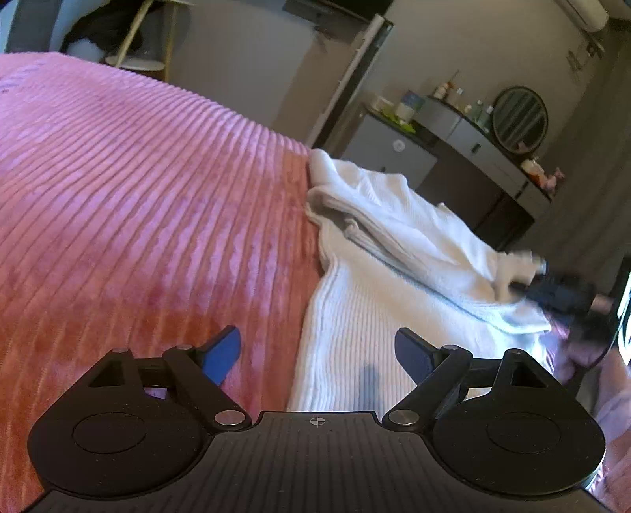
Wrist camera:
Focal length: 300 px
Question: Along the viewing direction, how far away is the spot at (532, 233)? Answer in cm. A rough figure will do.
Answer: The camera is 139 cm from the spot at (532, 233).

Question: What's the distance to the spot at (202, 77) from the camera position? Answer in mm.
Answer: It's about 1454 mm away.

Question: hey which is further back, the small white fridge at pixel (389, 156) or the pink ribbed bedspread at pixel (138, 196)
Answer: The small white fridge, it's more distant.

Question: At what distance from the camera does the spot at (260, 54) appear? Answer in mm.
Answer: That's 1385 mm.

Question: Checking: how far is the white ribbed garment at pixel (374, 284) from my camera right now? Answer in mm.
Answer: About 241 mm from the camera.

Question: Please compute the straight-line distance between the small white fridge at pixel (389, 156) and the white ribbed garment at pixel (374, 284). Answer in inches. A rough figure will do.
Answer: Just about 47 in.

